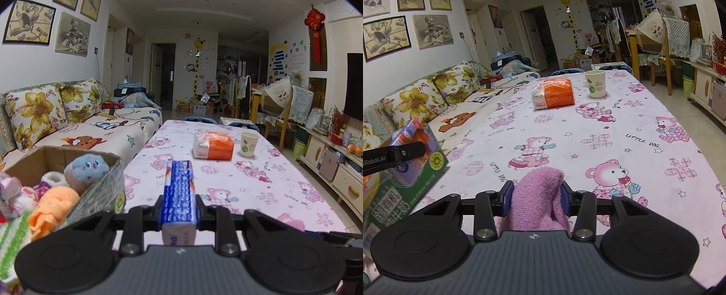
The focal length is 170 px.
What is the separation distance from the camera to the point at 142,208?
0.315ft

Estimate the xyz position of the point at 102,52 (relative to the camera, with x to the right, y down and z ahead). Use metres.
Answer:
(-0.993, -1.373, 1.670)

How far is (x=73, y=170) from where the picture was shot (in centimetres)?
17.6

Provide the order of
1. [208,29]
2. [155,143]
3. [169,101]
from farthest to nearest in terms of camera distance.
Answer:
[169,101] → [208,29] → [155,143]

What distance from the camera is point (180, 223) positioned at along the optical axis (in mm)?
94

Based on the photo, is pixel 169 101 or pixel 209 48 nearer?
pixel 209 48

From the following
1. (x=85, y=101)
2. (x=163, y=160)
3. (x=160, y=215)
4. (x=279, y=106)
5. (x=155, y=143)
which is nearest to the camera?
(x=160, y=215)

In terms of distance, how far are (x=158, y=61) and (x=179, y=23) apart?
4.418ft

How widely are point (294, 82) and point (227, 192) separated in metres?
1.897

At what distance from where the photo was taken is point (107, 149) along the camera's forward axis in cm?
72.6

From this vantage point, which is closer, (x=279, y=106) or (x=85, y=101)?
(x=85, y=101)

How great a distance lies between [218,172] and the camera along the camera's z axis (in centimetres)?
44.3

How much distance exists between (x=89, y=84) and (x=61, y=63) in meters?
0.376

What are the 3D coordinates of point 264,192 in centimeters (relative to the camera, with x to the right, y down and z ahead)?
(19.8, 7.7, 36.0)

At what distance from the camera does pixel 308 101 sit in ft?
4.657

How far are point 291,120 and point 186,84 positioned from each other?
269.9 centimetres

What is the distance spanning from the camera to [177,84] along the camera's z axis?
3.707 metres

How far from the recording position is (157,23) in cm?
265.9

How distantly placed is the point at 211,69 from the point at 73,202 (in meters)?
4.031

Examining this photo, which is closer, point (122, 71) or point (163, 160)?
point (163, 160)

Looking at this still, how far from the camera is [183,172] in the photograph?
139 mm

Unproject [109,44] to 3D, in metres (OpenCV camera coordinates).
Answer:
(-1.157, -1.891, 2.143)

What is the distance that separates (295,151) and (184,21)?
10.134 feet
